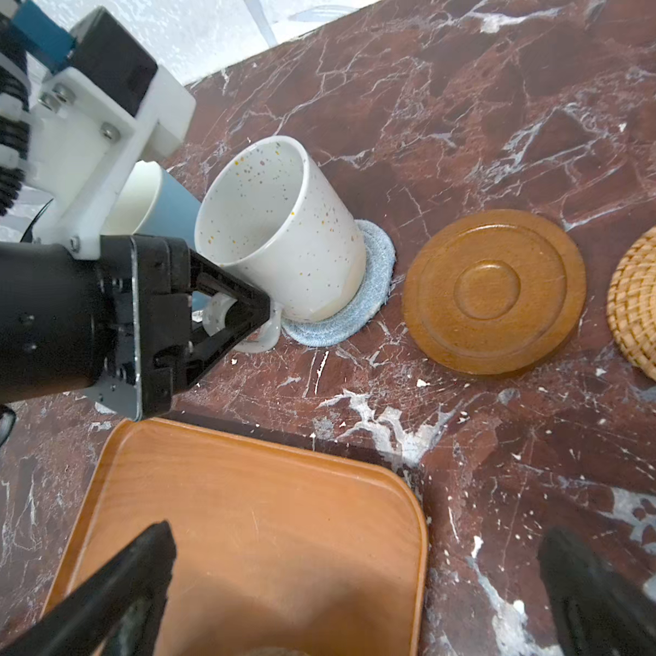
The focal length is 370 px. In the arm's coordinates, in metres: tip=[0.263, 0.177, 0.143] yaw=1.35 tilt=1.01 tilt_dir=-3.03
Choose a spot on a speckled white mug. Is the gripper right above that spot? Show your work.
Speckled white mug: at (288, 228)
Going straight down, the gripper lands at: (461, 532)
Offset right in the image: about -0.052 m
Offset up in the image: about 0.139 m
Image right, in the arm's axes = (cos(yaw), sin(yaw)) = (cos(1.35), sin(1.35)) = (0.219, 0.976)
Image up, in the arm's axes = (-sin(yaw), cos(yaw)) = (-0.976, 0.219)
Move = offset right * image right + offset up * image up = -0.052 * (0.219, 0.976) + 0.139 * (-0.976, 0.219) = (-0.147, -0.020) m
New position = tip + move = (0.263, 0.177) + (-0.147, -0.020) = (0.116, 0.157) m
Length of the move = sqrt((-0.147)^2 + (-0.020)^2) = 0.148 m
Lined up (within 0.02 m)? 0.148 >= 0.02, so no
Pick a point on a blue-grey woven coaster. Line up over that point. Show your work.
Blue-grey woven coaster: at (345, 323)
Going straight down, the gripper lands at: (461, 532)
Offset right in the image: about -0.066 m
Offset up in the image: about 0.132 m
Image right, in the arm's axes = (cos(yaw), sin(yaw)) = (cos(1.35), sin(1.35)) = (0.219, 0.976)
Image up, in the arm's axes = (-sin(yaw), cos(yaw)) = (-0.976, 0.219)
Move = offset right * image right + offset up * image up = -0.066 * (0.219, 0.976) + 0.132 * (-0.976, 0.219) = (-0.143, -0.036) m
New position = tip + move = (0.263, 0.177) + (-0.143, -0.036) = (0.120, 0.141) m
Length of the move = sqrt((-0.143)^2 + (-0.036)^2) = 0.147 m
Already lined up (within 0.02 m)? 0.147 >= 0.02, so no
